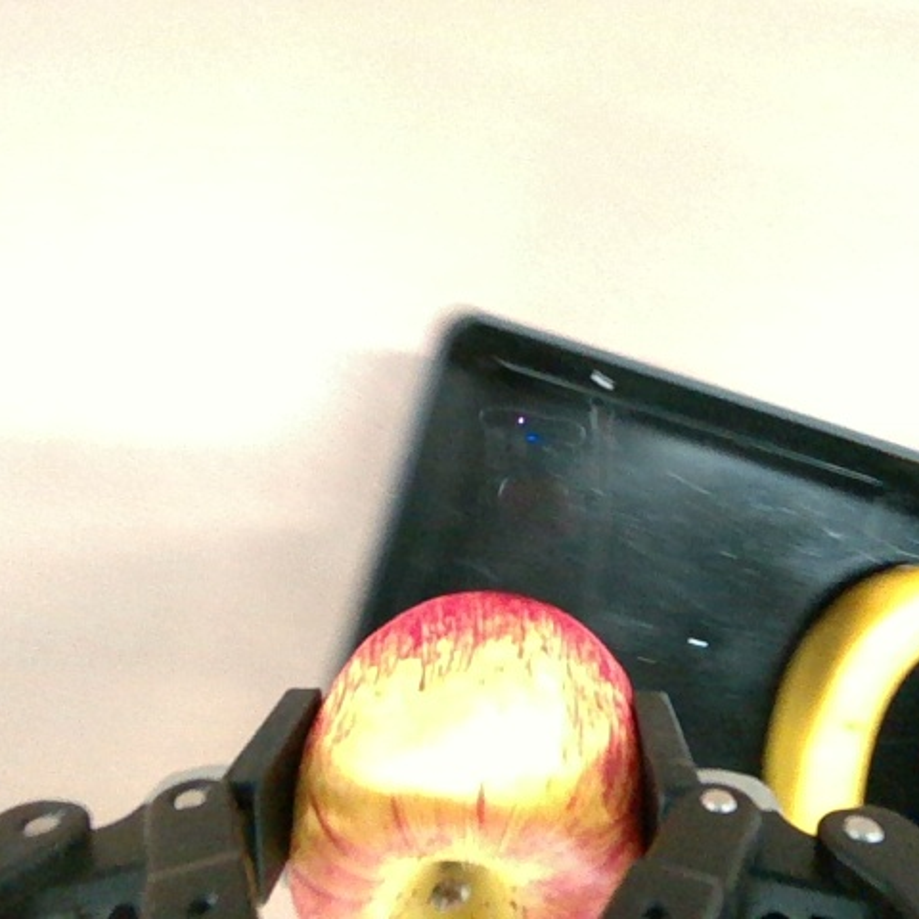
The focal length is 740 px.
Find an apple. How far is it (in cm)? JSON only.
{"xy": [468, 766], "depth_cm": 12.0}
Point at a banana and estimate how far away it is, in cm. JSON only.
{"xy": [860, 680], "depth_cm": 33.7}
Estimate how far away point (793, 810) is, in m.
0.344
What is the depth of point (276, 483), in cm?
38.2
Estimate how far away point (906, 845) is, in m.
0.101
